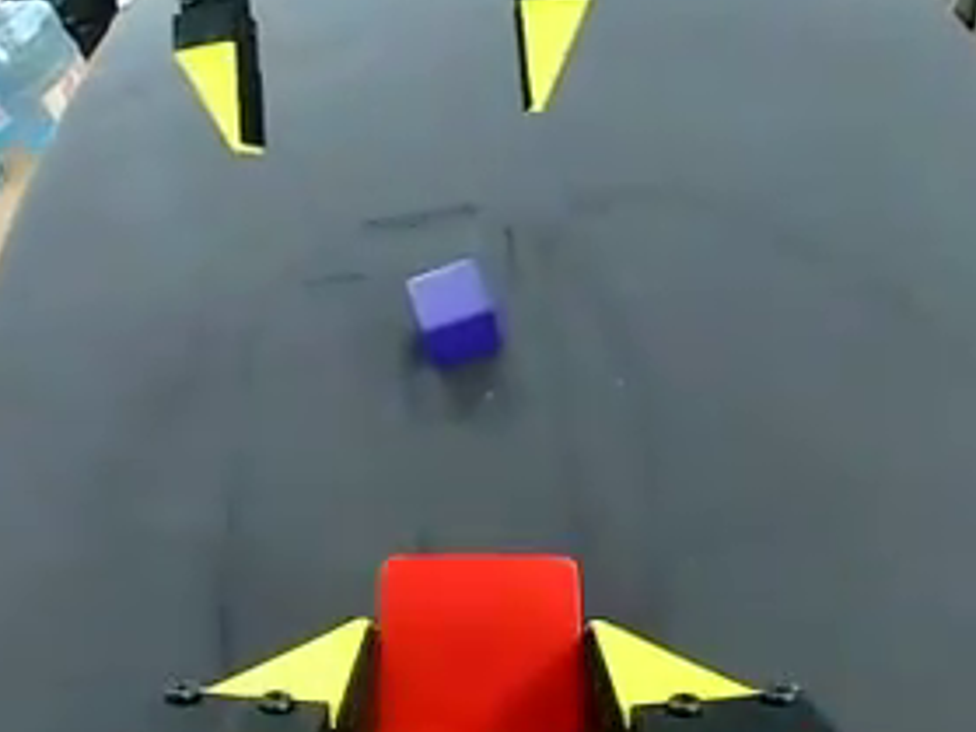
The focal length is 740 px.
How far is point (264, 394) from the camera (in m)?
0.33
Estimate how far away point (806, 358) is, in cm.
30.0
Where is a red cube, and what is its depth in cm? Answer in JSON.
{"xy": [481, 635], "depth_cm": 10.5}
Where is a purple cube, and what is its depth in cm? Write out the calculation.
Pixel: (456, 316)
Edge pixels: (443, 267), (467, 362)
Apparent size = sqrt((467 - 443)^2 + (362 - 267)^2) = 98 px
True size: about 4.2 cm
Depth = focal length * true size / apparent size = 740 * 4.2 / 98 = 31.7 cm
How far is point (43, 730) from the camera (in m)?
0.26
